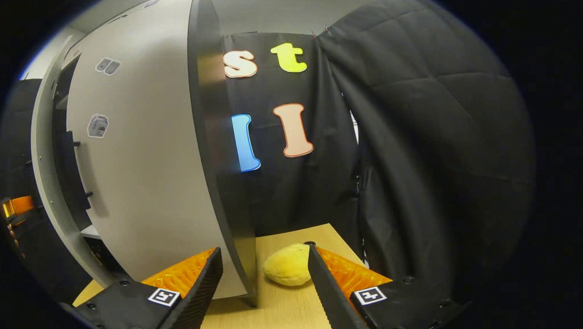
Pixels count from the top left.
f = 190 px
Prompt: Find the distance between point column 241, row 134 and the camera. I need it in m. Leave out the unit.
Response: 0.756

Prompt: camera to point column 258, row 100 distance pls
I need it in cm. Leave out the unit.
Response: 83.2

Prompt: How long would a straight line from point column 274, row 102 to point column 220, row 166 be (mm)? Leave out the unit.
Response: 688

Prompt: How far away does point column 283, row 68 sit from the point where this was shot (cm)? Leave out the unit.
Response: 89.6

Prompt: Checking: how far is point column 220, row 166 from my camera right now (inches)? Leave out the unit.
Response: 11.1

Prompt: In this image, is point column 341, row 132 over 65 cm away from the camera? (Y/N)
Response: Y

